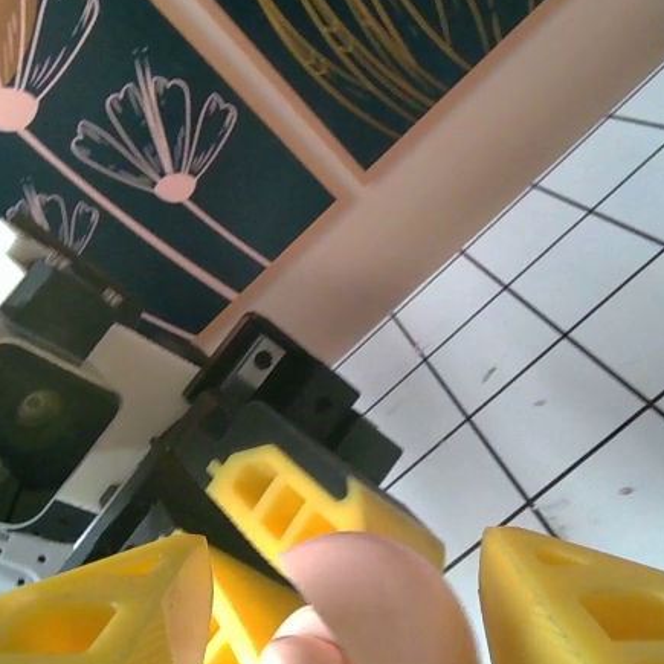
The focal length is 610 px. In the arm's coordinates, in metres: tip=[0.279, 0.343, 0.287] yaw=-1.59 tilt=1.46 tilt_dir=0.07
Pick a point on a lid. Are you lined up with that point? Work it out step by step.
Lid: at (383, 600)
Where the gripper would land if it went straight down: (352, 569)
Error right in the image ≈ 0.004 m
Error up in the image ≈ -0.006 m
Image right, in the arm's axes = (cos(yaw), sin(yaw)) = (cos(-1.59), sin(-1.59)) = (-0.019, -1.000)
Image up, in the arm's axes = (-sin(yaw), cos(yaw)) = (1.000, -0.019)
Move = error right × image right + error up × image up = 0.004 × (-0.019, -1.000) + (-0.006) × (1.000, -0.019) = (-0.006, -0.004) m
Goal = tip + move = (0.279, 0.343) + (-0.006, -0.004) = (0.273, 0.339) m
Distance to move = √((-0.006)² + (-0.004)²) = 0.007 m
Lined up (within 0.02 m)? 0.007 < 0.02, so yes
